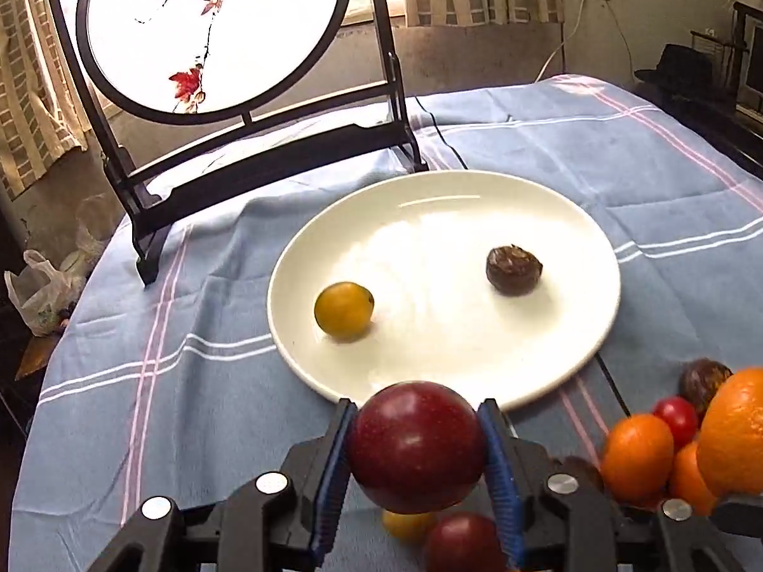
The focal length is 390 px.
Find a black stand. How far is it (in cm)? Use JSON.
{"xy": [151, 215], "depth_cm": 39.5}
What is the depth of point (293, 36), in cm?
32.2
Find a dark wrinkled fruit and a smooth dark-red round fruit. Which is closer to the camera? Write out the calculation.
Dark wrinkled fruit: pixel (511, 270), depth: about 26.4 cm
Smooth dark-red round fruit: pixel (415, 445), depth: about 9.0 cm
Comparison: 9.0 < 26.4
Closer: smooth dark-red round fruit
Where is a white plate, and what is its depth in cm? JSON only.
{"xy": [415, 238], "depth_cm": 33.7}
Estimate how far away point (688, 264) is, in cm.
28.4
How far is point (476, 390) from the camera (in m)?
0.227
